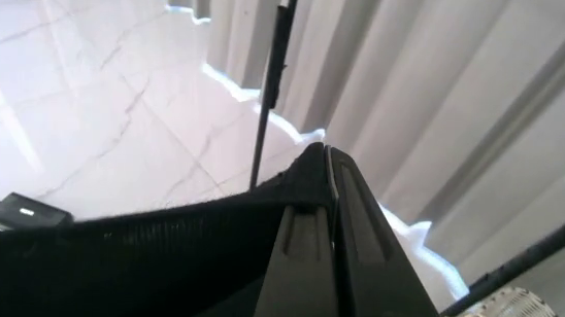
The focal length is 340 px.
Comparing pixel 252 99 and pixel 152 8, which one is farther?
pixel 152 8

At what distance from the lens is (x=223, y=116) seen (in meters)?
1.590

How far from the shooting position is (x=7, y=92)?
1.461 metres

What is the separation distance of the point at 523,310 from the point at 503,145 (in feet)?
1.485

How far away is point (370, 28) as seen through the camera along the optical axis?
45.39 inches

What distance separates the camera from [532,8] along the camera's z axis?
782 millimetres

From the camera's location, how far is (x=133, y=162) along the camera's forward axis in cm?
132.5

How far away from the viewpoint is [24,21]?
1.818 metres

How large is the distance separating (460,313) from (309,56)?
41.90 inches

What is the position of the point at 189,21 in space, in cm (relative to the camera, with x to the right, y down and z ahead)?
(-57.0, -84.2, 206.8)

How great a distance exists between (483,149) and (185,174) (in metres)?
1.065

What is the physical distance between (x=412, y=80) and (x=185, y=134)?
95.7cm

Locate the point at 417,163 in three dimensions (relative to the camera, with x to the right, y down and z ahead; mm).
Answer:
(483, 16, 1176)

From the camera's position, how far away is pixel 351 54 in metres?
1.274

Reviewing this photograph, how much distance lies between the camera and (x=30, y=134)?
4.361 feet

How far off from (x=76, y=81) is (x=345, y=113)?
1.245 meters

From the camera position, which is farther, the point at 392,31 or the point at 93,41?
the point at 93,41

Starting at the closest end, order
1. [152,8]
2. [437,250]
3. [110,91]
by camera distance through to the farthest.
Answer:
[437,250], [110,91], [152,8]

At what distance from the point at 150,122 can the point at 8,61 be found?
765 millimetres

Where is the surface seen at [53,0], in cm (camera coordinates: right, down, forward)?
(-133.7, -92.3, 198.8)

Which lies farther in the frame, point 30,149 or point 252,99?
point 252,99

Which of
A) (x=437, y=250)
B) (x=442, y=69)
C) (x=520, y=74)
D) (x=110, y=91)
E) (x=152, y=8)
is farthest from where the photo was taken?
(x=152, y=8)

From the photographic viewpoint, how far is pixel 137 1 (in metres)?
2.127
